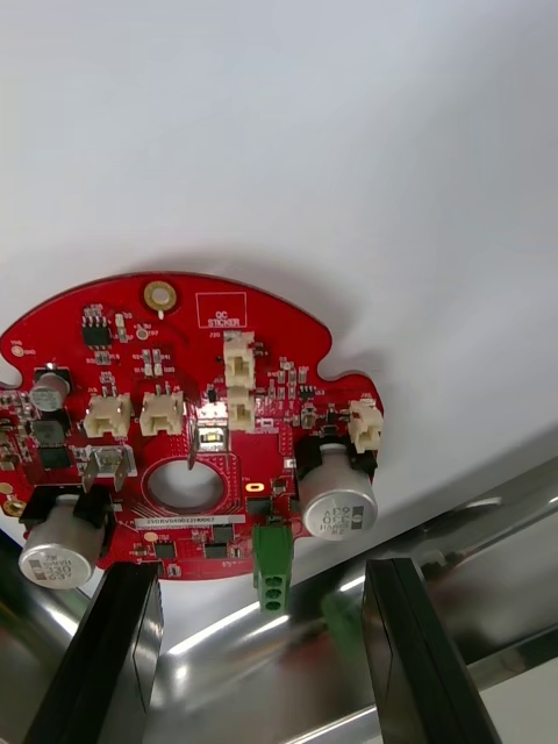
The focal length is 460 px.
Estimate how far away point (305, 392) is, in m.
0.098
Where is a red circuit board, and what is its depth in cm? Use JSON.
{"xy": [287, 396], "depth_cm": 9.8}
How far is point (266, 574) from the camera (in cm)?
11.0
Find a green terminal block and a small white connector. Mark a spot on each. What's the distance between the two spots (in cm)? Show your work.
Green terminal block: pixel (272, 549), depth ≈ 11.4 cm
Small white connector: pixel (365, 427), depth ≈ 9.7 cm
Offset in the image plane ≈ 3.8 cm
Depth offset = 11.4 − 9.7 = 1.7 cm
Distance = √(offset in the image plane² + depth offset²) = √(3.8² + 1.7²) = 4.2 cm
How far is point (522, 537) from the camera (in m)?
0.117
